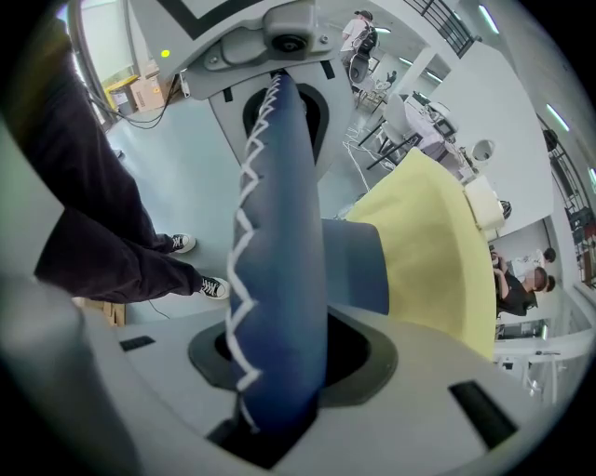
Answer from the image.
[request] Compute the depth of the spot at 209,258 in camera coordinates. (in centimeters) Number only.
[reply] 81.7
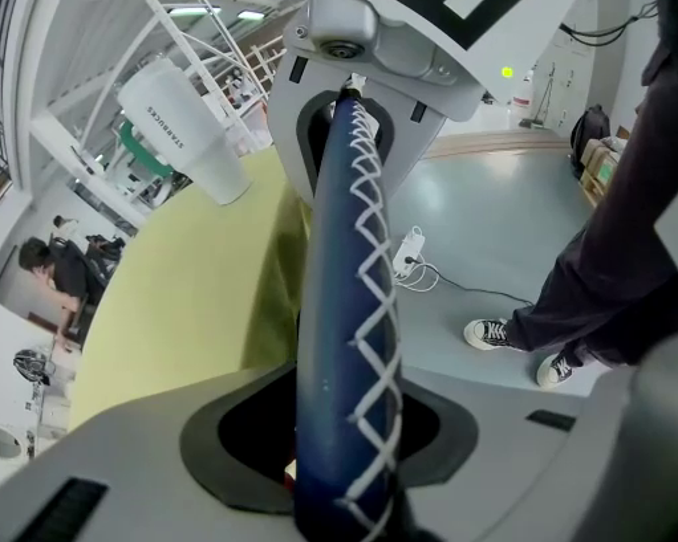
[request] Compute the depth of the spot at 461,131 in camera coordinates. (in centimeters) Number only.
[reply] 161.5
